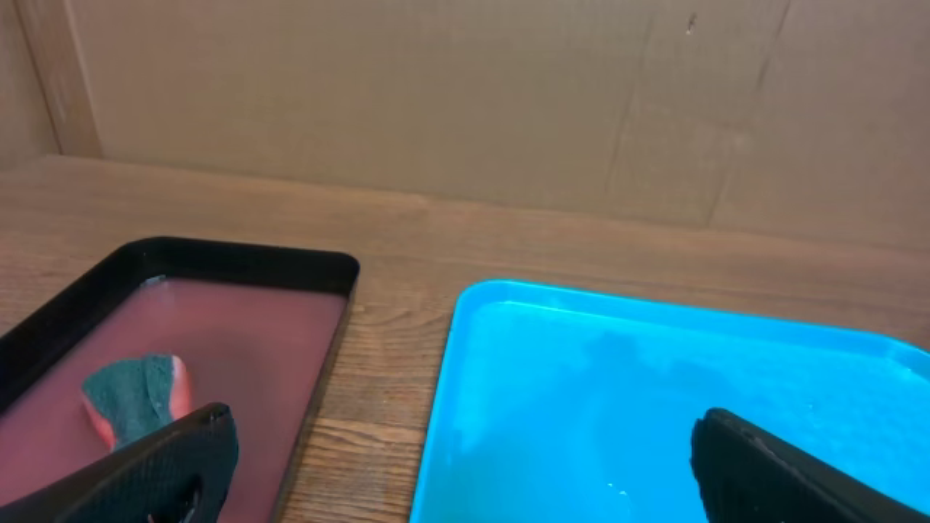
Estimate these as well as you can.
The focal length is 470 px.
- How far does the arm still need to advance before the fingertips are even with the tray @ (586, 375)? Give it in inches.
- 8.2 in
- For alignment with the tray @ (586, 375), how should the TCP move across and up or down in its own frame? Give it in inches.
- 3.5 in to the right, then 6.2 in down
